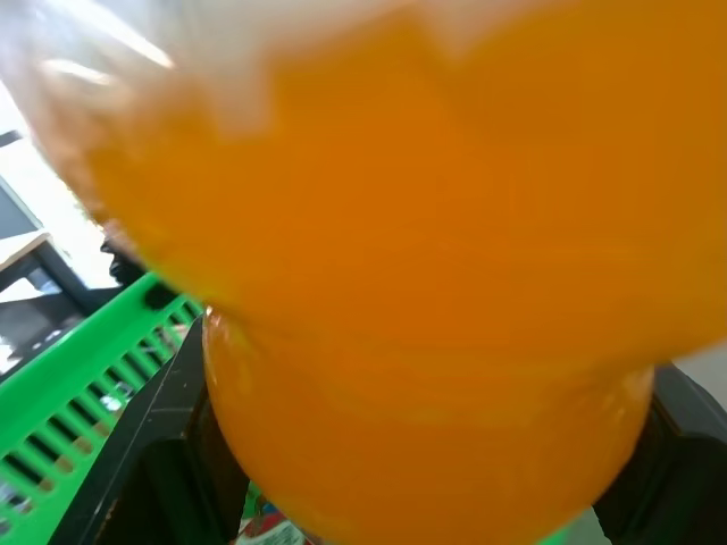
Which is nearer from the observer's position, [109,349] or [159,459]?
[159,459]

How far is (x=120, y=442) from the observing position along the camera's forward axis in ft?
0.198

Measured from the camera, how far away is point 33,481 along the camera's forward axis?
0.238 meters

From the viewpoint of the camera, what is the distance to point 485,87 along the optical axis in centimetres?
8.1

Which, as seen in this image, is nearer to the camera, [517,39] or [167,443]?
[167,443]

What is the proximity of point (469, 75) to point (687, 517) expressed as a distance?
7.9cm

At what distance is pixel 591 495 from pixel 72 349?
28.2cm

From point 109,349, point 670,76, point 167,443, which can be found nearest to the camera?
point 167,443

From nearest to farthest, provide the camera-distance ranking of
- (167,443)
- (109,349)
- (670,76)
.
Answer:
(167,443), (670,76), (109,349)

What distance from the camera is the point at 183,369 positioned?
6.8 centimetres

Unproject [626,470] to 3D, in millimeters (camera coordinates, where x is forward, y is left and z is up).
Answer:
(66, -39, -29)

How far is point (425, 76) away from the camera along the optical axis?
8.6 cm

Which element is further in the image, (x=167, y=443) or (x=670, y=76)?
(x=670, y=76)

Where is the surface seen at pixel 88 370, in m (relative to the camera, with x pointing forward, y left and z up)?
(0.260, 0.160, -0.057)

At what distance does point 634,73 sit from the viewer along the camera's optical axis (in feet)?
0.265

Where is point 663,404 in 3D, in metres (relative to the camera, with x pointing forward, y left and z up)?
(0.064, -0.043, -0.019)

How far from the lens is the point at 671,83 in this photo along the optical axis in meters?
0.079

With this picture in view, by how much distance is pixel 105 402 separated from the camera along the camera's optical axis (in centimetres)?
26.5

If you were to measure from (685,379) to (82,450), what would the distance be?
297 mm

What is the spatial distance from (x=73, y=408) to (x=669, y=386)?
290 mm

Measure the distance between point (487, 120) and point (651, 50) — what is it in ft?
0.121

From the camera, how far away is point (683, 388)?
0.067m

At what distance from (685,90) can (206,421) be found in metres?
0.097
